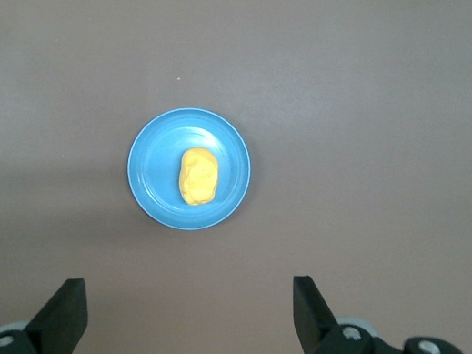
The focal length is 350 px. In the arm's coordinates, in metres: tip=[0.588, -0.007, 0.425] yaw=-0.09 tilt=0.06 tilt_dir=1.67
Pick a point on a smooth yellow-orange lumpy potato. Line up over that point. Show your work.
Smooth yellow-orange lumpy potato: pixel (199, 166)
Spot straight below the gripper: (206, 179)
Gap right in the picture ≈ -0.012 m
Gap up in the picture ≈ 0.019 m
Picture right, in the arm's axes = (cos(yaw), sin(yaw)) = (cos(-0.09), sin(-0.09)) = (0.996, -0.090)
Picture up, in the arm's axes = (-sin(yaw), cos(yaw)) = (0.090, 0.996)
Move = gap right × picture right + gap up × picture up = -0.012 × (0.996, -0.090) + 0.019 × (0.090, 0.996) = (-0.010, 0.020) m
Goal = tip + move = (0.588, -0.007) + (-0.010, 0.020) = (0.578, 0.013) m
Distance to move = √((-0.010)² + 0.020²) = 0.022 m
Lined up already (within 0.02 m)? 0.022 ≥ 0.02, so no
